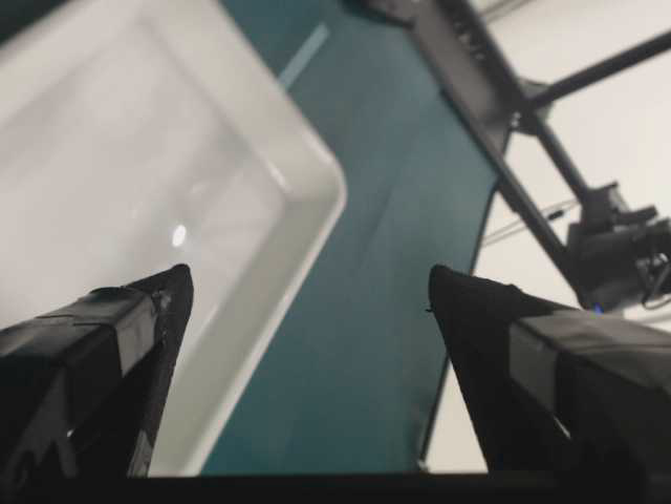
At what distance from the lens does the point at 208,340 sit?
427 mm

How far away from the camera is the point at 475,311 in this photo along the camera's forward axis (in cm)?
13.6

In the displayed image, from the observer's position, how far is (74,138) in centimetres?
39.6

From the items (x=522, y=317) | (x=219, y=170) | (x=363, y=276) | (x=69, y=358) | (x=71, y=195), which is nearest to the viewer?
(x=69, y=358)

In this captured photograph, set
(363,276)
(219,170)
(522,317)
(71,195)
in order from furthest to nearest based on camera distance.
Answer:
(363,276) → (219,170) → (71,195) → (522,317)

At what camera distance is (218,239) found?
0.458 meters

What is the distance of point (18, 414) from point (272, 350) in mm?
386

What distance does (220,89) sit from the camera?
479 mm

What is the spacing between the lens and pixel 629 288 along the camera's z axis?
81.0 cm

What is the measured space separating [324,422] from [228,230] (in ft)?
0.514

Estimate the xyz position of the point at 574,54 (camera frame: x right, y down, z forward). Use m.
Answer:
(0.472, -0.364, 1.250)

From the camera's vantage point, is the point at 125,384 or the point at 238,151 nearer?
the point at 125,384

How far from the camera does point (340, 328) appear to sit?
52.5 cm

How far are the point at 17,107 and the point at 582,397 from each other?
357 mm

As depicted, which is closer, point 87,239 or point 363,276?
point 87,239

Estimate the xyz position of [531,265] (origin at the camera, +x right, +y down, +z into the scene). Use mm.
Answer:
(272, 23, 874)

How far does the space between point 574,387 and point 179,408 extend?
32.3 centimetres

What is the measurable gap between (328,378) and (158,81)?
246mm

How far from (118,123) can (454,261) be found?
37.6cm

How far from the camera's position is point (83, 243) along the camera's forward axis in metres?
0.383

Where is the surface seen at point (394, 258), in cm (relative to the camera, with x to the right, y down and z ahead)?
(6.4, 1.0, 60.1)

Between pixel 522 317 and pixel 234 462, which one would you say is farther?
pixel 234 462

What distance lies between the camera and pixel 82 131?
40.0 centimetres
